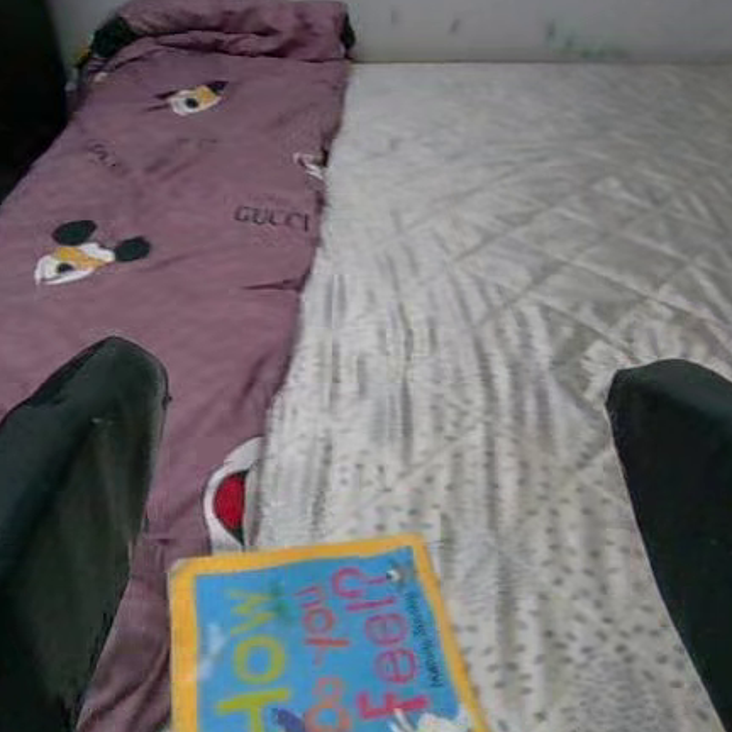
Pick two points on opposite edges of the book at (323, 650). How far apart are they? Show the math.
Actual size ~ 18.7 cm
Endpoints: (177, 652), (458, 649)
Size in the image = sqrt((458 - 177)**2 + (652 - 649)**2) = 281 px
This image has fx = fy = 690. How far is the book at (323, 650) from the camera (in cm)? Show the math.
Distance = focal length * actual size / size in the image = 690 * 18.7 / 281 = 45.9 cm
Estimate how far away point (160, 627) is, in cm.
45.2
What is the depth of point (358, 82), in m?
1.304
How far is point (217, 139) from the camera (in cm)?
104.7
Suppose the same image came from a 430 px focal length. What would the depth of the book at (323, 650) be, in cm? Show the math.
Distance = focal length * actual size / size in the image = 430 * 18.7 / 281 = 28.6 cm
